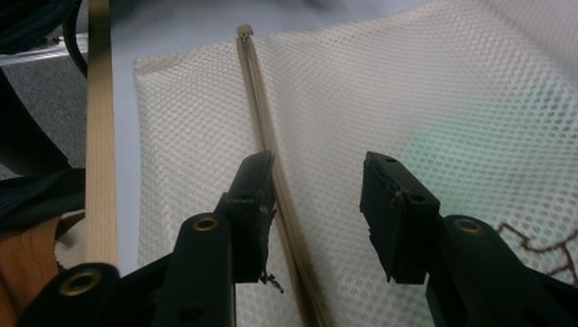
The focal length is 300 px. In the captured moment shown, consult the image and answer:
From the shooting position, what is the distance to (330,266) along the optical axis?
0.14m

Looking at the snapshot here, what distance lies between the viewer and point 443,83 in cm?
19.3

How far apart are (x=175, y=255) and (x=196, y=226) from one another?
0.01 metres

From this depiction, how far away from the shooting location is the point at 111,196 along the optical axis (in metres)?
0.18

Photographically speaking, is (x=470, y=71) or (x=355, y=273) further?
(x=470, y=71)

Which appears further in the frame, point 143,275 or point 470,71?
point 470,71

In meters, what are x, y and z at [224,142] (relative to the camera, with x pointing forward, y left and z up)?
(0.170, 0.037, 0.012)

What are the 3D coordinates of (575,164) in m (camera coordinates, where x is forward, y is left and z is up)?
(0.141, -0.137, 0.000)

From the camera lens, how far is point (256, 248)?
0.252 ft

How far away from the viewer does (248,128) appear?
174 millimetres

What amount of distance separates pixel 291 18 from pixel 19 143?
31.6 cm

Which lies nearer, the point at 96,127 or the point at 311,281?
the point at 311,281

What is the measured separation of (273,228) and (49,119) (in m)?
1.04

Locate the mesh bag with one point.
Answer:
(423,87)

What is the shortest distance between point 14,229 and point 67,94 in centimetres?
90.1

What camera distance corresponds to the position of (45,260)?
0.669 ft

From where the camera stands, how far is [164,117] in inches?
6.98

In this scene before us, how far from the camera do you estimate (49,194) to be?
25.2 cm
